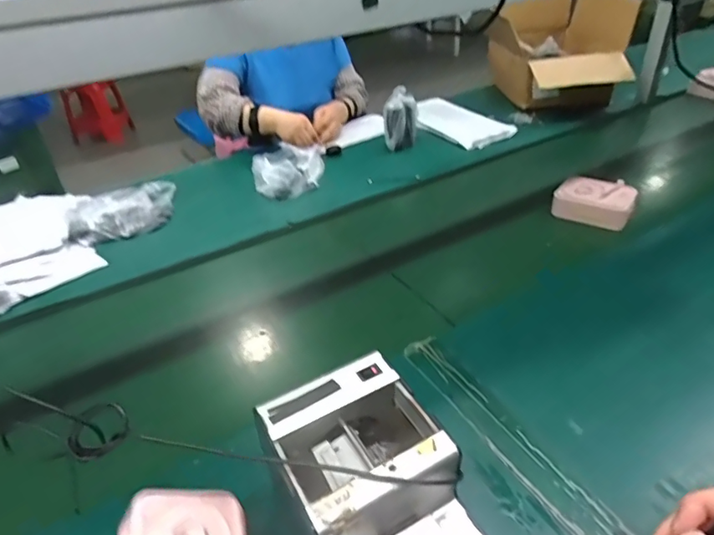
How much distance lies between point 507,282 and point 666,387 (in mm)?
335

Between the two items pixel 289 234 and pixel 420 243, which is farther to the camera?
pixel 420 243

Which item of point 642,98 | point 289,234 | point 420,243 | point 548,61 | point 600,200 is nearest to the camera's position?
point 600,200

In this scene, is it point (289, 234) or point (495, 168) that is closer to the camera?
point (289, 234)

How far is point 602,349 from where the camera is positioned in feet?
3.151

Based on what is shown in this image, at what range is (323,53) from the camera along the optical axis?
4.456 ft

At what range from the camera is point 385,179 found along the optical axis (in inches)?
42.77

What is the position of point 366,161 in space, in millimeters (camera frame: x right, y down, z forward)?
(23, -254, 1204)

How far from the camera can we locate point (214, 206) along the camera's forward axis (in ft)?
3.470

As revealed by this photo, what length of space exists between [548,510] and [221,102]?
112.3cm

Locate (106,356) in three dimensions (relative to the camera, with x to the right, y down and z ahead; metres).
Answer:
(-0.405, 0.144, 0.812)

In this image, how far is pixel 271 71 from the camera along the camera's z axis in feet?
4.382

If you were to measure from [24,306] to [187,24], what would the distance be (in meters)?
0.650

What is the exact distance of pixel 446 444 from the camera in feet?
1.277

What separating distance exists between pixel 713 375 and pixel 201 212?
0.974 meters

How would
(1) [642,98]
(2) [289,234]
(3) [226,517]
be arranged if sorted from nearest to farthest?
(3) [226,517], (2) [289,234], (1) [642,98]

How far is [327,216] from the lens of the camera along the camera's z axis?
103.5 cm

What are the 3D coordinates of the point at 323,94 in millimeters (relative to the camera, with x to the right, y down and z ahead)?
(-95, -498, 1440)

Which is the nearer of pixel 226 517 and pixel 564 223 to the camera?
pixel 226 517

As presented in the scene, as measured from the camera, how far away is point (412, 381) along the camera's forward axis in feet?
2.034

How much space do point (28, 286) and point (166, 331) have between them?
23.0 cm

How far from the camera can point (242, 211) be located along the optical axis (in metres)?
1.050

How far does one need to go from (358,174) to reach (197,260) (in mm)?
425
